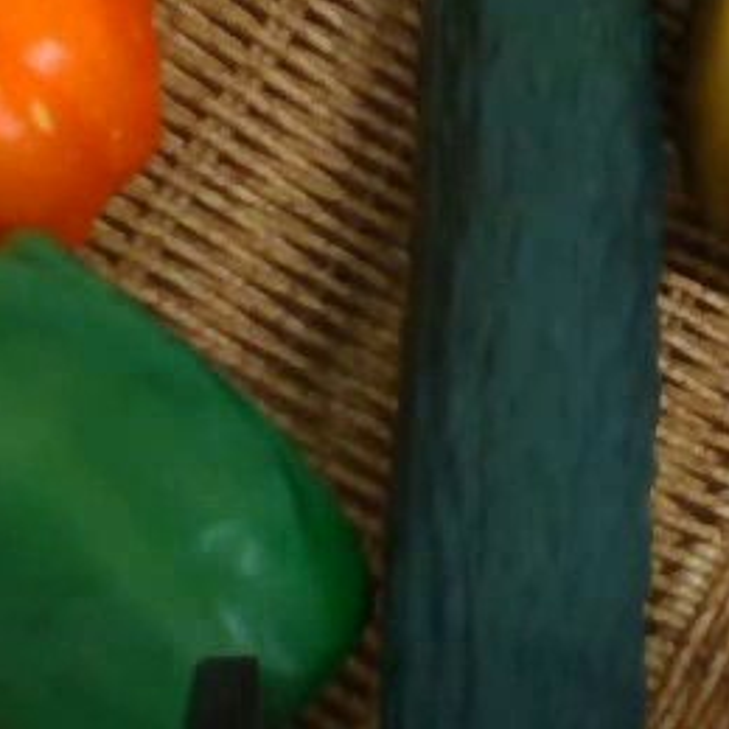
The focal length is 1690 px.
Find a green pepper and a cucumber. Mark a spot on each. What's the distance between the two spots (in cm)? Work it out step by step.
Green pepper: at (37, 514), depth ≈ 22.1 cm
Cucumber: at (511, 724), depth ≈ 21.1 cm
Offset across the image ≈ 6.6 cm
Depth offset = 22.1 - 21.1 = 1.0 cm
Distance = √(offset across the image² + depth offset²) = √(6.6² + 1.0²) = 6.7 cm
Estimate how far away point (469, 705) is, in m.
0.212
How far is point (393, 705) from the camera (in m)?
0.219
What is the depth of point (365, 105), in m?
0.305
